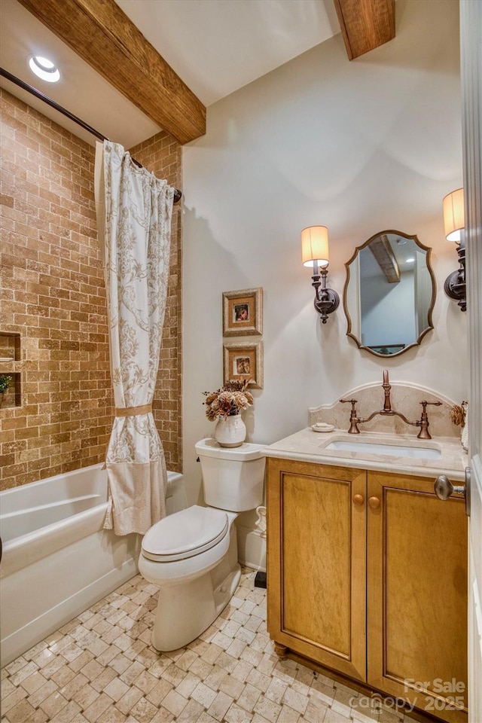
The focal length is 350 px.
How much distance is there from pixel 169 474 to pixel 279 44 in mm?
2748

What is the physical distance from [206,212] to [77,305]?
1.17 meters

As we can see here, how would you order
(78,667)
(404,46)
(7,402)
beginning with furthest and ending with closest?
(7,402) → (404,46) → (78,667)

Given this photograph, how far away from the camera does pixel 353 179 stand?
1.88 meters

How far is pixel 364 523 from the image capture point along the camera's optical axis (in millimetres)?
1274

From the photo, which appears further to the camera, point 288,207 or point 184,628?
point 288,207

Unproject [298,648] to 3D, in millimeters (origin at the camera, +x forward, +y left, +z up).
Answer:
(1418, -236, -1178)

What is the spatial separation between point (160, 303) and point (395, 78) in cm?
175

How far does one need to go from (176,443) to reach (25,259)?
1.58m

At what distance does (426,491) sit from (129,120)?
2951 mm

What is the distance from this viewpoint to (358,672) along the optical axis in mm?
1295

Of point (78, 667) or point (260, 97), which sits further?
point (260, 97)

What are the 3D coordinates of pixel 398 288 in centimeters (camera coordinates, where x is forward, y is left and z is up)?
(174, -79, 36)

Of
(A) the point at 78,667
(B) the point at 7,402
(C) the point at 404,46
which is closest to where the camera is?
(A) the point at 78,667

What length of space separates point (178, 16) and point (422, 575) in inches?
110

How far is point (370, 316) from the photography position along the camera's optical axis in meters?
1.81

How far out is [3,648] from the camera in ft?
4.87

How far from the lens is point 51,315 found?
2.39m

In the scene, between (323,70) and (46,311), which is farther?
(46,311)

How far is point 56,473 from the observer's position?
2363mm

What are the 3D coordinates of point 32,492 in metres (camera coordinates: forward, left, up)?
(2.16, 1.30, -0.82)

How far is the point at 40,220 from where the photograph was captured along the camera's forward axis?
2.34 meters

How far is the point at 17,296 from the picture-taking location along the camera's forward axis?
2.20 meters
